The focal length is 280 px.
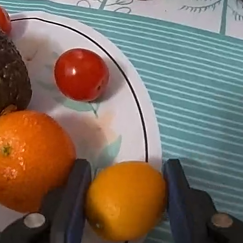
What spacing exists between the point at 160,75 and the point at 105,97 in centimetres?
3.3

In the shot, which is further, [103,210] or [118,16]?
[118,16]

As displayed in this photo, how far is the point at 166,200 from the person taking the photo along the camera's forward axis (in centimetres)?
11.0

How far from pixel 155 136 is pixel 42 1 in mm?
129

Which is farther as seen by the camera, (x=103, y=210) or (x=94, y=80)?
(x=94, y=80)

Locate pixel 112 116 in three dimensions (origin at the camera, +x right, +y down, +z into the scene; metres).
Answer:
(-0.005, -0.003, 0.147)

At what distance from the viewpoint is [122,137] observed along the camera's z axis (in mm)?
142

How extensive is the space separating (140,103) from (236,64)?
0.199ft

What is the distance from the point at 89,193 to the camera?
0.107 meters

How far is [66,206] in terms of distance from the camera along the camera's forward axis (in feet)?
0.297

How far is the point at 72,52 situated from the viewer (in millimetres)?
137

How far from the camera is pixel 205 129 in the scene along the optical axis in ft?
0.456

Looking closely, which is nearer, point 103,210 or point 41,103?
point 103,210

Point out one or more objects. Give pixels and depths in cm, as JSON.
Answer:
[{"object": "cherry tomato", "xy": [81, 74], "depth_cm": 13.4}, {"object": "small yellow-orange citrus", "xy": [125, 199], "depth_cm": 10.0}, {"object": "big orange", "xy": [25, 159], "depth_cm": 10.6}]

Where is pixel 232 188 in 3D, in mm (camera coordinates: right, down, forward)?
(53, 33, 126)

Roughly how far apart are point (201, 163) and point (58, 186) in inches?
2.69

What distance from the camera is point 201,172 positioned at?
132mm

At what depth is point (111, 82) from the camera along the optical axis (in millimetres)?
155
